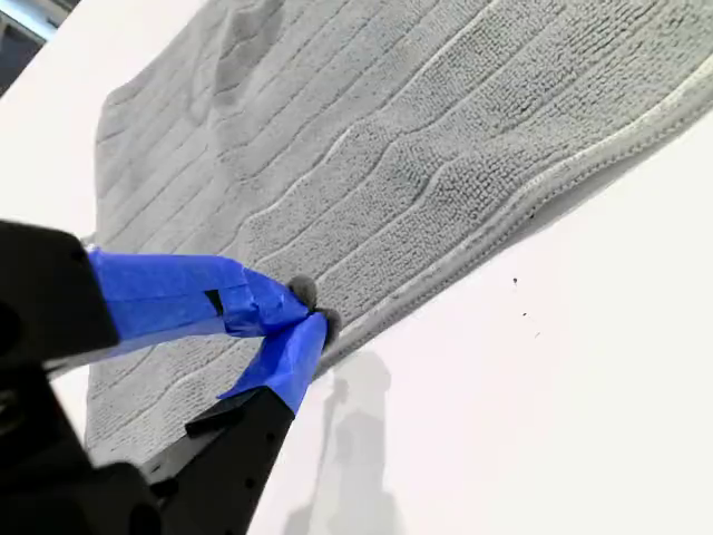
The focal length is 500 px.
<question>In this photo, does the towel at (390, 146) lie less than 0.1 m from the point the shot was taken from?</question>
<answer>Nope</answer>
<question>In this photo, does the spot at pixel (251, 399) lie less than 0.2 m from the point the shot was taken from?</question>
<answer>Yep</answer>
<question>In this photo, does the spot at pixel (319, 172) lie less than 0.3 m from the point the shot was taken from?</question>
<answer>Yep</answer>
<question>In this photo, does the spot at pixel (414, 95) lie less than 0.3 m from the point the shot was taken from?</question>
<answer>Yep</answer>
